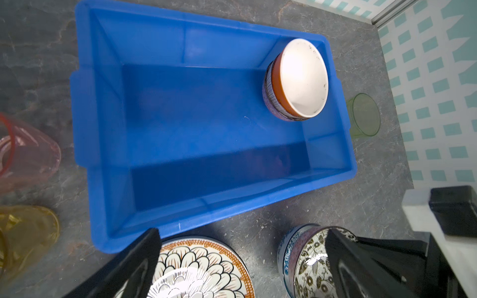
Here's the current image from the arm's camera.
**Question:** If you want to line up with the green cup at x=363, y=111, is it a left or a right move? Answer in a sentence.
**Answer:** Pretty sure it's right.

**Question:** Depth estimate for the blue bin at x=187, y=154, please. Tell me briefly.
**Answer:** 27.6 cm from the camera.

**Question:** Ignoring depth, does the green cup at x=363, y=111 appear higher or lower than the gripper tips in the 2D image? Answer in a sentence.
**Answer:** In the 2D image, the green cup at x=363, y=111 appears higher than the gripper tips.

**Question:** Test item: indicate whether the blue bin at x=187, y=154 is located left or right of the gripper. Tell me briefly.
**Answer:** Left.

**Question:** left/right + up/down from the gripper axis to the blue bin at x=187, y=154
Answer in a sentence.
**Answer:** You'd move 8.6 cm to the left and 5.1 cm down.

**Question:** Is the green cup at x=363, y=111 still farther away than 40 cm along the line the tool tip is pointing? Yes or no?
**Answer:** no

